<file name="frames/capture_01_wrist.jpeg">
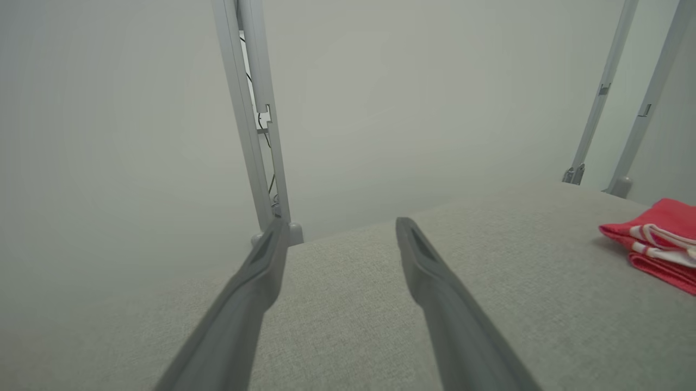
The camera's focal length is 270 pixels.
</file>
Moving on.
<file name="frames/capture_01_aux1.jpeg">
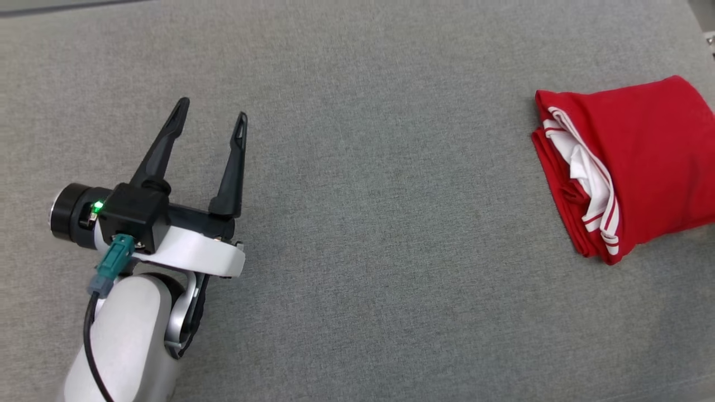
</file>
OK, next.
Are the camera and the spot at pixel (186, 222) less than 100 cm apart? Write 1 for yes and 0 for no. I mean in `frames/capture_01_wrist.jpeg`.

1

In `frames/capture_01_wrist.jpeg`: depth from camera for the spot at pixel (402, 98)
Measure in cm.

57.7 cm.

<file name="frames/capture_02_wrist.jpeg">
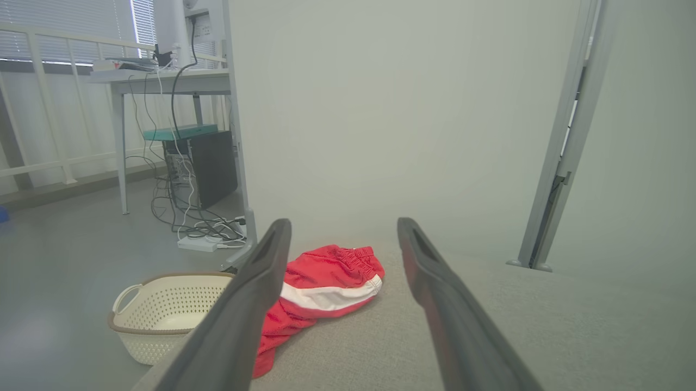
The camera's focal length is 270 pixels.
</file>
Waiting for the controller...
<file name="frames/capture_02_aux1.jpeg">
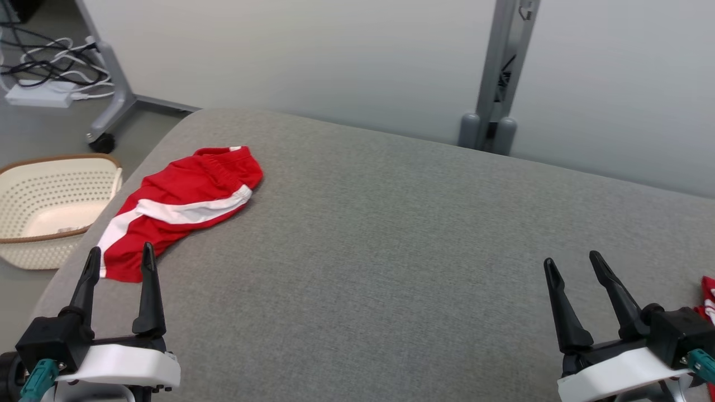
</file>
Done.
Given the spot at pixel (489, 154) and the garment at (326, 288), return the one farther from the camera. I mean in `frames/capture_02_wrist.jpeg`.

The spot at pixel (489, 154).

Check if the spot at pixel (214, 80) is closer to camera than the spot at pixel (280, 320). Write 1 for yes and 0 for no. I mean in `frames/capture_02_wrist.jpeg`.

0

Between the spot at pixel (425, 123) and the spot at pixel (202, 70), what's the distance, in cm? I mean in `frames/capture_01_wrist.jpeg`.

46.2 cm.

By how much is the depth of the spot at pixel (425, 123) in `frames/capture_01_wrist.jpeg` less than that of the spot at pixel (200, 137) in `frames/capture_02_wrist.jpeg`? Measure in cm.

100.9 cm.

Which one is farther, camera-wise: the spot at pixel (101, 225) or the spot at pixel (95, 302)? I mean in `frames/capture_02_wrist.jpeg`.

The spot at pixel (101, 225).

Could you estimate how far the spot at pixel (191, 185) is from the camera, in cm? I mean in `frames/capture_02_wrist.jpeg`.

162.0 cm.

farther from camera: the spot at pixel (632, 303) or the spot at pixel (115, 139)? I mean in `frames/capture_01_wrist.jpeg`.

The spot at pixel (115, 139).

